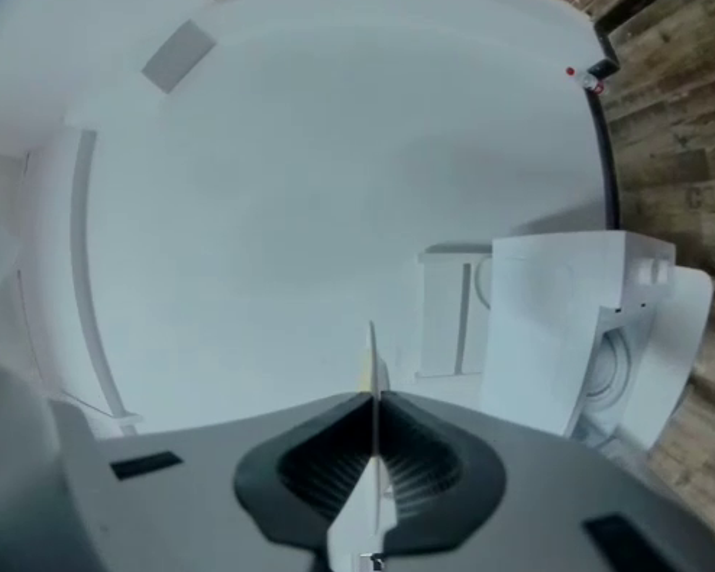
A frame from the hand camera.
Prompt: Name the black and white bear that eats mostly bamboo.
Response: Giant panda

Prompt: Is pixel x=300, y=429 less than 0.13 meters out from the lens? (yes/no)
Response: Yes.

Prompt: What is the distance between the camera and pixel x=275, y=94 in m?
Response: 0.454

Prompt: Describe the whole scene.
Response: A gripper with dark, ribbed fingers reaches in from the bottom of a wide-angle view over a large, plain white surface. A boxy white appliance-like object stands on the right, with wood-patterned planks along the right edge. A small red and white item sits near the upper right and a grey rectangle lies at the upper left.

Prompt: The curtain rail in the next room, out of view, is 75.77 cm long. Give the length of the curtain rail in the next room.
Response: The curtain rail is 75.77 cm long.

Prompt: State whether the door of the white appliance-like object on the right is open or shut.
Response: Open

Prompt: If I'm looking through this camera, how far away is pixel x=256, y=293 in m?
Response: 0.539

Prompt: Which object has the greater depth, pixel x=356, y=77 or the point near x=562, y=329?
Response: pixel x=356, y=77

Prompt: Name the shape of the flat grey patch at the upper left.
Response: It is a rectangle.

